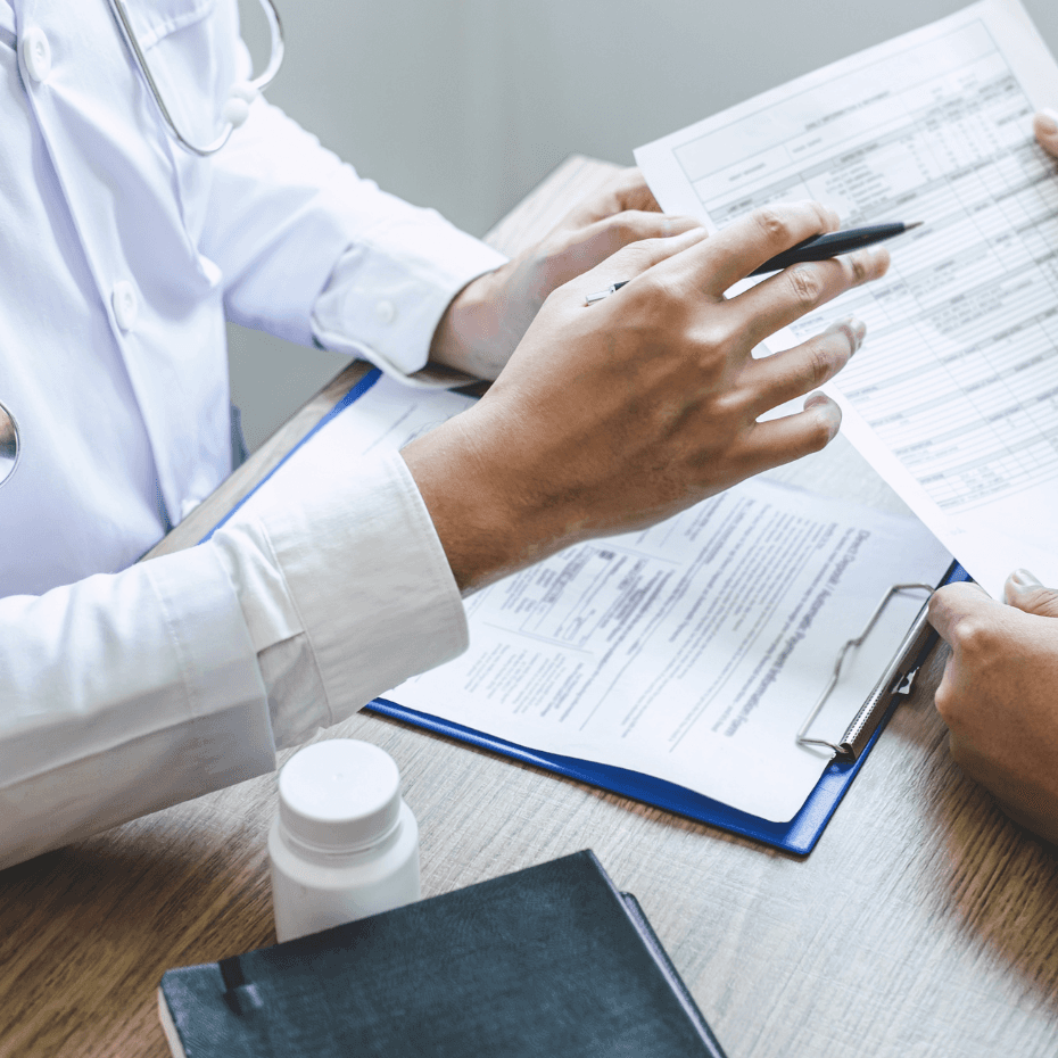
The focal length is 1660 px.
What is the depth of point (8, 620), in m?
0.607
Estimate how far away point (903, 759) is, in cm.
66.2
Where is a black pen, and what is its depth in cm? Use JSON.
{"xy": [807, 249], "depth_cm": 68.4}
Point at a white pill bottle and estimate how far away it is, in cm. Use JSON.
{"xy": [340, 839], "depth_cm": 53.5}
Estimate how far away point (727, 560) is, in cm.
74.9
